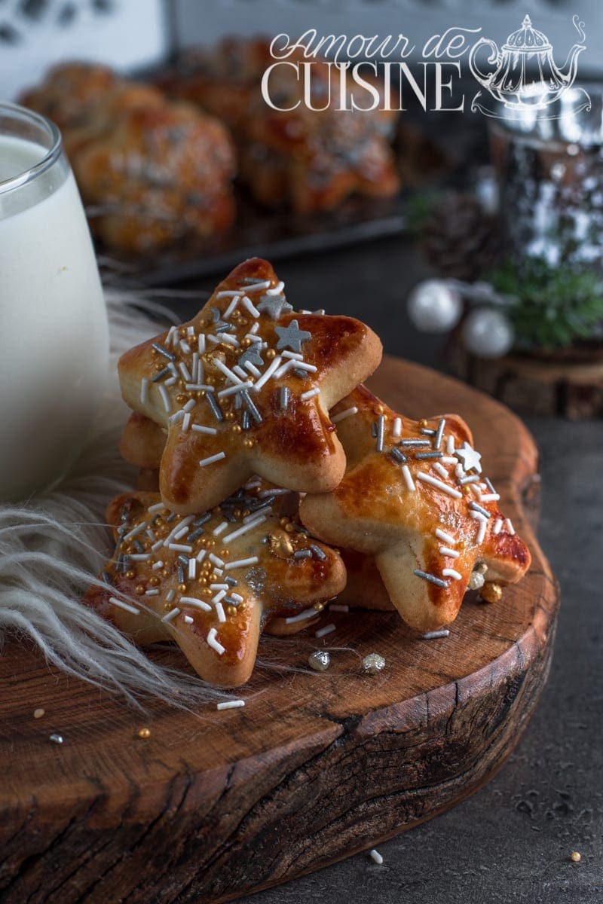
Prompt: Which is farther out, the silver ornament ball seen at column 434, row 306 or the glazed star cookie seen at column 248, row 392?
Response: silver ornament ball

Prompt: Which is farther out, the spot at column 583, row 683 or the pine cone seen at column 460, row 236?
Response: pine cone seen at column 460, row 236

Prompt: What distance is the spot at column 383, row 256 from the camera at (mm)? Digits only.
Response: 795

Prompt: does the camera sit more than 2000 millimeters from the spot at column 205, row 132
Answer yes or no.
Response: no

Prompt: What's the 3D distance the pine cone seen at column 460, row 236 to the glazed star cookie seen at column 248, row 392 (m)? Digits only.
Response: 0.256

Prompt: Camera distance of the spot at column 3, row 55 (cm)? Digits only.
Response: 90.7

